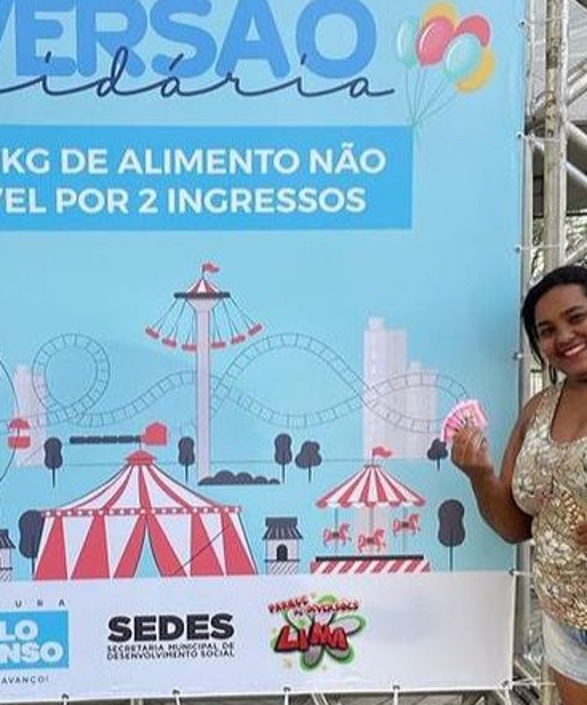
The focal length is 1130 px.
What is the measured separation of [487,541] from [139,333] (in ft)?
3.83

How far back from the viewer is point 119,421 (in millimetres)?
3107

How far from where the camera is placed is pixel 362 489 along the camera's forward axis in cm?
322

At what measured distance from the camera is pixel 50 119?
119 inches

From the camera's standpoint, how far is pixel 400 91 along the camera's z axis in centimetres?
319

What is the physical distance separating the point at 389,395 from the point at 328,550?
18.7 inches

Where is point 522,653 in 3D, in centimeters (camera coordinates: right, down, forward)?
(68, 90, 340)

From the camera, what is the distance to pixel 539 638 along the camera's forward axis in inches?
148

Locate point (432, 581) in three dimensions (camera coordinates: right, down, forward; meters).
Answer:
(0.40, 0.66, 3.27)

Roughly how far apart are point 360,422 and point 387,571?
1.44 ft

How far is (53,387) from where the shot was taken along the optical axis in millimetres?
3078

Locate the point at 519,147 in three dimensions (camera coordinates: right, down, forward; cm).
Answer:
(63, -57, 325)

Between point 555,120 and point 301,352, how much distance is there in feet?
3.21

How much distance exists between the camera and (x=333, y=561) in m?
3.22

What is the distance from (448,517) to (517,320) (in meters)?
0.60

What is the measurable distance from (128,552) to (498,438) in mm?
1105

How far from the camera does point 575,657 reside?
2843 millimetres

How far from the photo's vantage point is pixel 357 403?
321 cm
